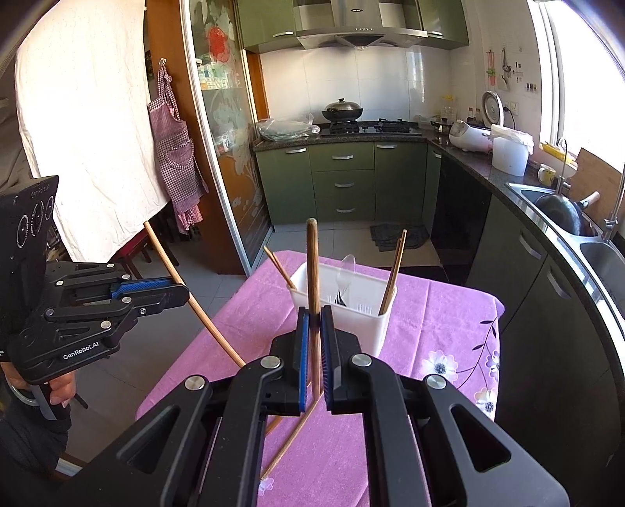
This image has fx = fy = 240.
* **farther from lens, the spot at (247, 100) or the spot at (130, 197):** The spot at (247, 100)
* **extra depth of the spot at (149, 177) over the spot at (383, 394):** 973 millimetres
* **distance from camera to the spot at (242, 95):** 1442 millimetres
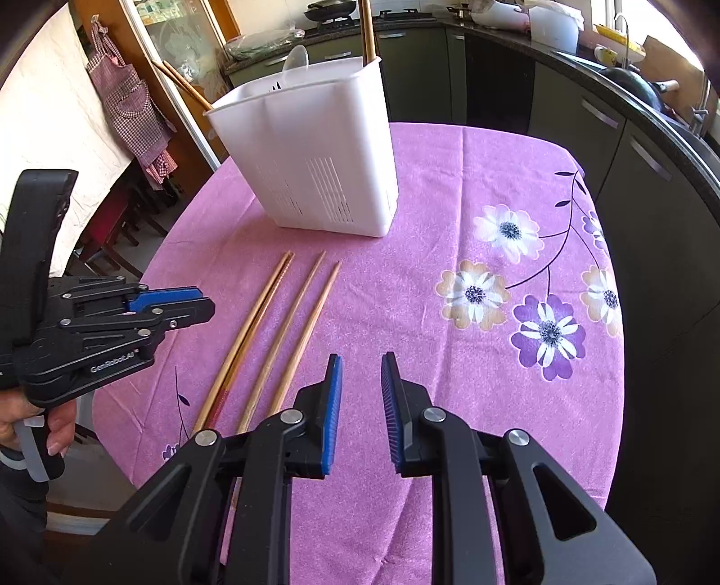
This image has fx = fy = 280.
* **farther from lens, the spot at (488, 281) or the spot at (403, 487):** The spot at (488, 281)
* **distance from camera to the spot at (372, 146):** 174 millimetres
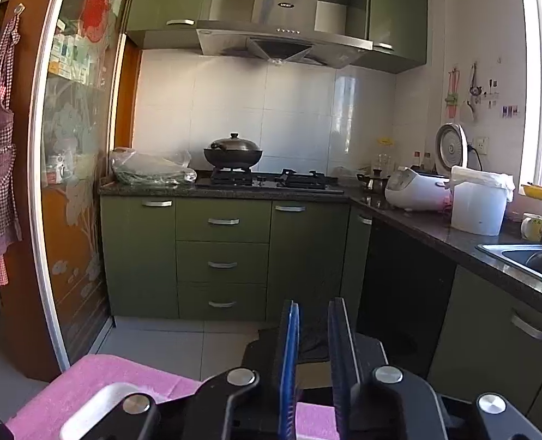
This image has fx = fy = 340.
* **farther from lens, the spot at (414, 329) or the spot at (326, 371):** The spot at (326, 371)
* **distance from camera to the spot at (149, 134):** 1997 millimetres
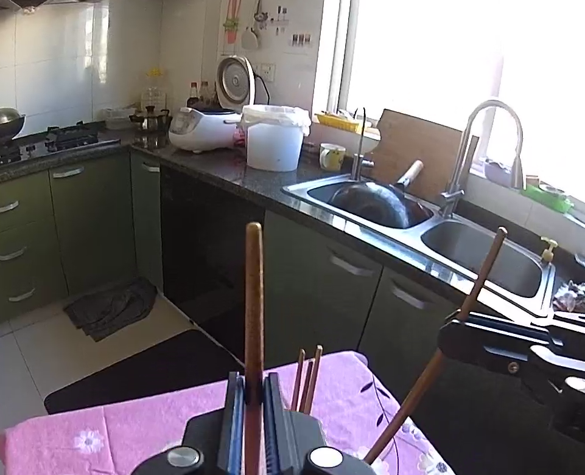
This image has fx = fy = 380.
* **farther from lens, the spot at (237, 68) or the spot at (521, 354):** The spot at (237, 68)
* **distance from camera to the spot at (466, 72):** 1218 millimetres
